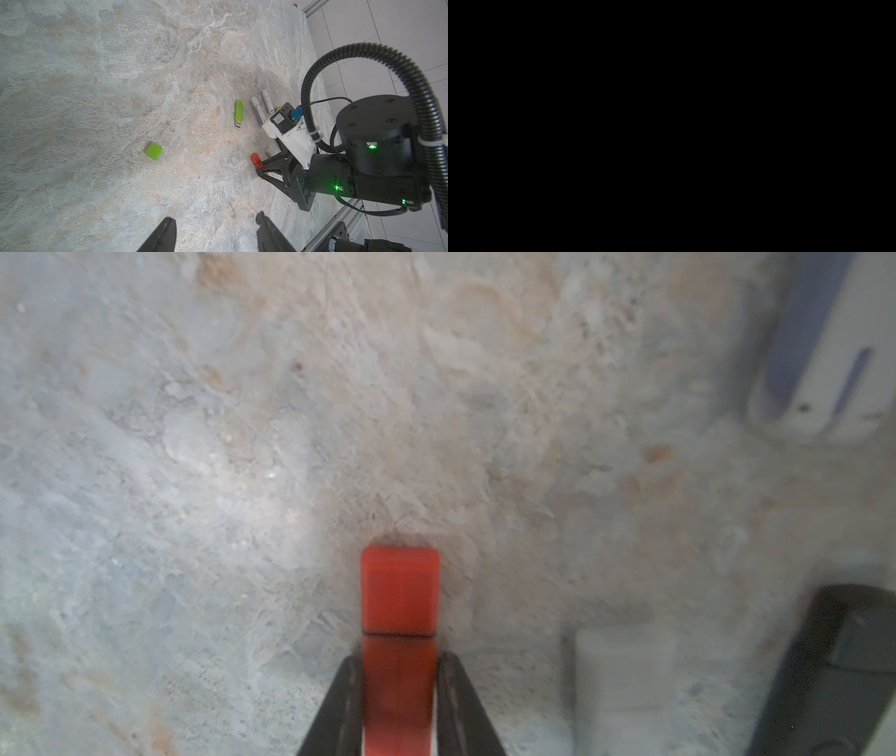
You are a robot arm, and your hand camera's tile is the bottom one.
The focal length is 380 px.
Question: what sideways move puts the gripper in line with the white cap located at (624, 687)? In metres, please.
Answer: The horizontal offset in the image from the tool tip to the white cap located at (624, 687) is 0.055 metres right.

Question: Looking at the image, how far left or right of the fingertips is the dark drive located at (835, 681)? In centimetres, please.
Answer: Relative to the jaws, the side-to-side position of the dark drive located at (835, 681) is 9.6 centimetres right.

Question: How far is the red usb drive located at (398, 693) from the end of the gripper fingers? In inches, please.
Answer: From the end effector fingertips to the red usb drive located at (398, 693) it is 0.4 inches.

